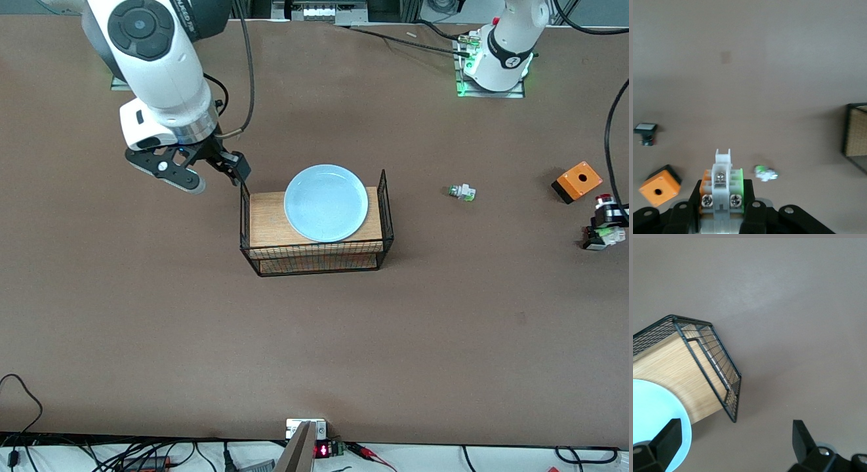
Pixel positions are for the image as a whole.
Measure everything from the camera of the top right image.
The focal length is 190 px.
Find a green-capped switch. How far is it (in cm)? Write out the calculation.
Pixel: (765, 172)
Opposite edges: (754, 169), (775, 178)
Apparent span = √((775 − 754)² + (178 − 169)²) = 23 px
Physical span ≈ 6.8 cm
Distance from the camera = focal length × physical span / apparent span = 190 × 6.8 / 23 = 56.2 cm
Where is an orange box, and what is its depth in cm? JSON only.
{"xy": [660, 185], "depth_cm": 49.3}
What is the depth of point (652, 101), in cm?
49.3
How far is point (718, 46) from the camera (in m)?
0.46
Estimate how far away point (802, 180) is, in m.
0.59
